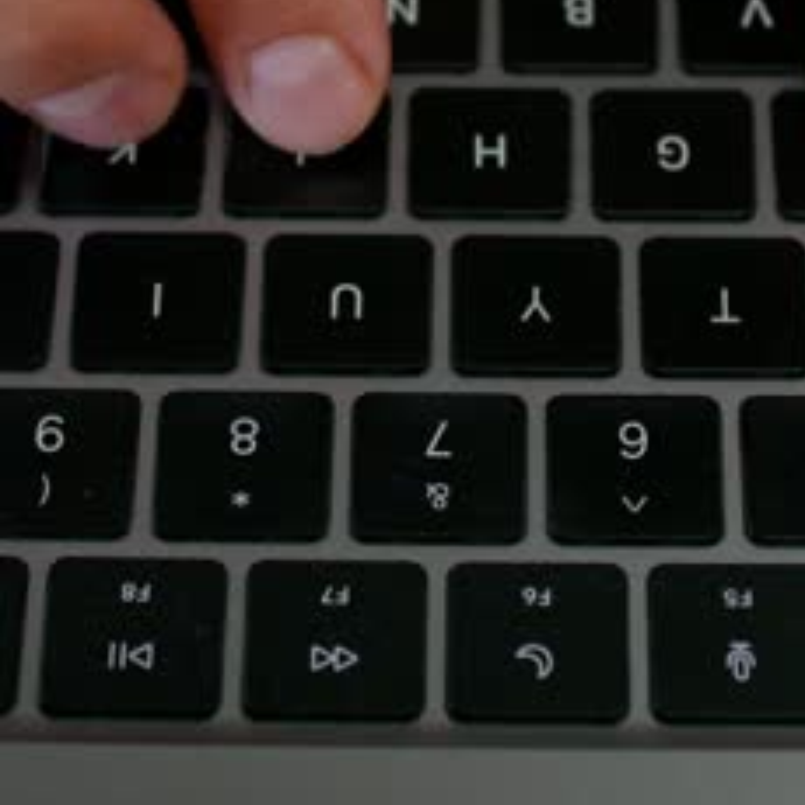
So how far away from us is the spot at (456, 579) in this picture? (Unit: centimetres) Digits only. 27.1
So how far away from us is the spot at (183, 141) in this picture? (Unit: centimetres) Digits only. 29.0
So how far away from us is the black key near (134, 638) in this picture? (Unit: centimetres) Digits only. 26.8
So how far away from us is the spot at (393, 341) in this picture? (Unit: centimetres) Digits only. 27.9
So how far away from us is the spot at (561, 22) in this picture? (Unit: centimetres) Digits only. 29.4
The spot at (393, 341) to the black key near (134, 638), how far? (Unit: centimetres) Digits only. 3.6
